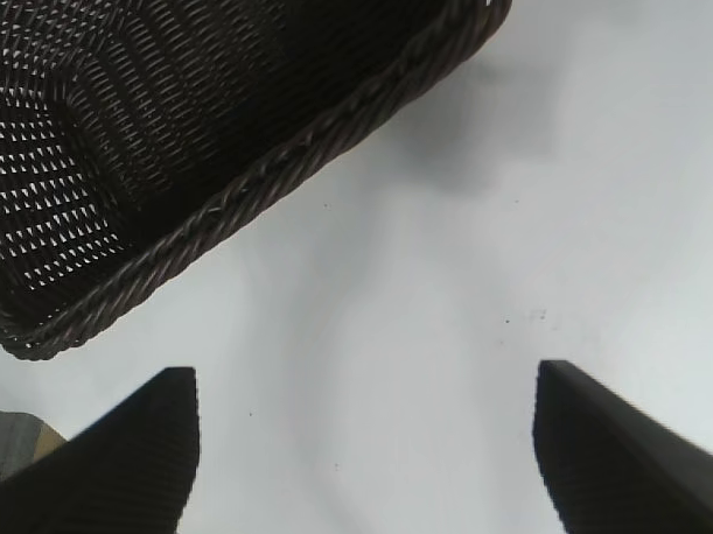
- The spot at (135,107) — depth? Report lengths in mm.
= 337
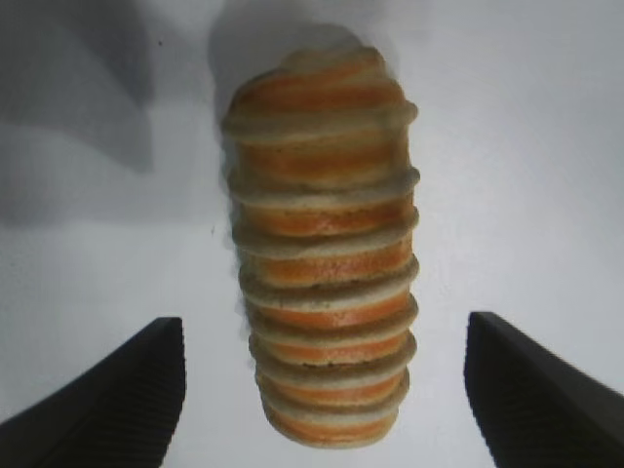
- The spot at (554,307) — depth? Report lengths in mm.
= 203
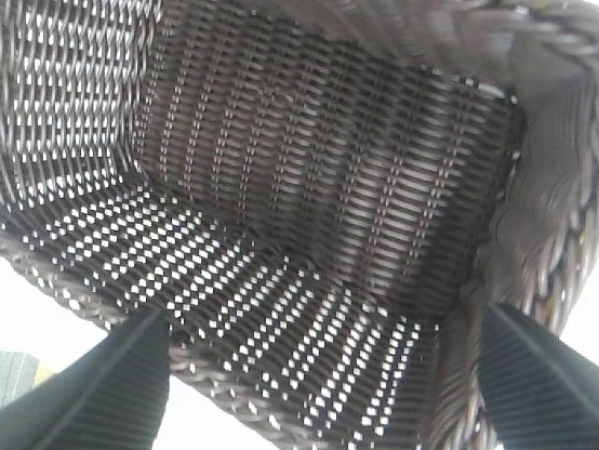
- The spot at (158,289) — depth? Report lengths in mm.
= 284
